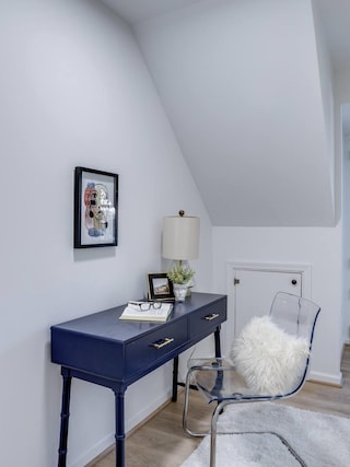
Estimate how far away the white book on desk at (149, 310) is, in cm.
199.4
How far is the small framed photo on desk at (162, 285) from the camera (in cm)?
248.5
